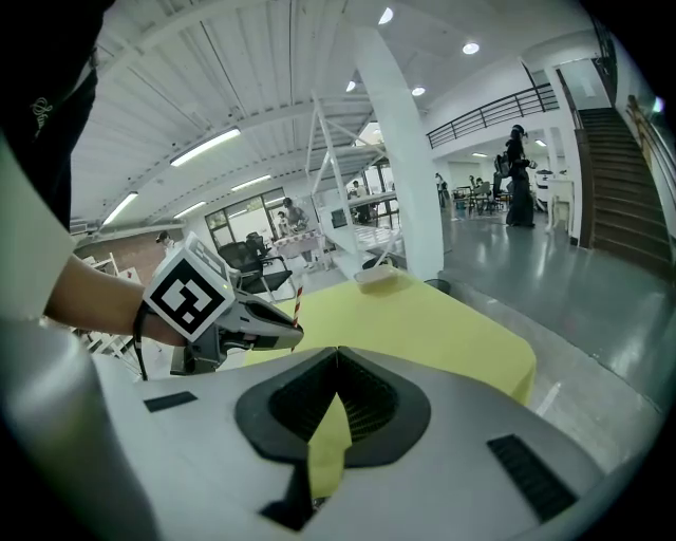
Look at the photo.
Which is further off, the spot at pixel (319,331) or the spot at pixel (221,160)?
the spot at pixel (221,160)
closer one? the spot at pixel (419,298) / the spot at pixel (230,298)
the spot at pixel (230,298)
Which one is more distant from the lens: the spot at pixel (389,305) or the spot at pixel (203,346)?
the spot at pixel (389,305)
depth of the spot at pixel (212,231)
4518 mm
